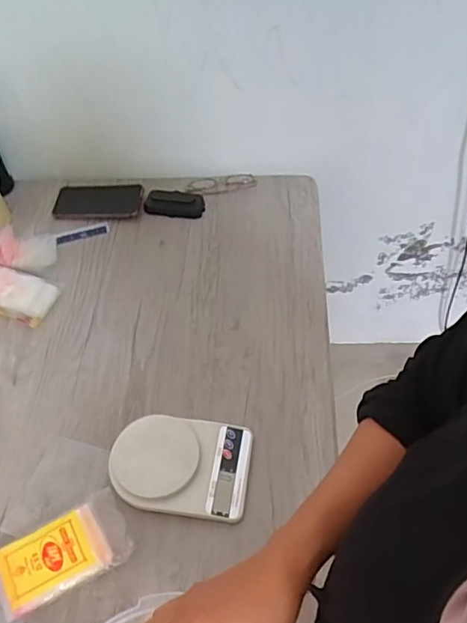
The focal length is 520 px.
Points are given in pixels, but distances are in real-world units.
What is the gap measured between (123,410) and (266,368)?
218 mm

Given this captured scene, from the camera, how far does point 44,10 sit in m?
0.775

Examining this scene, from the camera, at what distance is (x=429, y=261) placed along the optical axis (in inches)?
50.49

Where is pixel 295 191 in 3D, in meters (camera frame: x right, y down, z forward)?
(0.114, -0.218, 1.002)

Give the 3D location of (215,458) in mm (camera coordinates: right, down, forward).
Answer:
(-25, 197, 678)

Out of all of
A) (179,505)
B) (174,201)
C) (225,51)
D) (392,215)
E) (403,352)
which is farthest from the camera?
(403,352)

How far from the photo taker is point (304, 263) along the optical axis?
0.899 meters

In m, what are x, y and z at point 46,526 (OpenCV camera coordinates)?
(-0.234, 0.267, 0.621)

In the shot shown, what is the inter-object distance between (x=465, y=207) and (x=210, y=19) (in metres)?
0.716

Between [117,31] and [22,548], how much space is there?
28.40 inches

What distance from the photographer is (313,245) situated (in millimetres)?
914

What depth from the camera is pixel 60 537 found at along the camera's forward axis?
2.008 ft

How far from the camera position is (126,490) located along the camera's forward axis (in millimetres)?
642

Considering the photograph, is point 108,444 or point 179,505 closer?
point 179,505

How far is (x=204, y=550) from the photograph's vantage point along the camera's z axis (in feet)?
2.039

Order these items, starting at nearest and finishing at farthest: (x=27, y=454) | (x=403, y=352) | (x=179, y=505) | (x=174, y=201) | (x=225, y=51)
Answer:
(x=179, y=505)
(x=27, y=454)
(x=225, y=51)
(x=174, y=201)
(x=403, y=352)

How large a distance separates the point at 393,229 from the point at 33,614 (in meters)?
1.039

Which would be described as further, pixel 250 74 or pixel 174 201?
pixel 174 201

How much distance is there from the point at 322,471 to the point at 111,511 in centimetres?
28.2

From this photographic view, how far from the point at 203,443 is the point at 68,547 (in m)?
0.211

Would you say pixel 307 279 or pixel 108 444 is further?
pixel 307 279

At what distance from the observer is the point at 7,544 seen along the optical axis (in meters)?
0.622

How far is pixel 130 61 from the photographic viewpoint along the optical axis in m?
0.871
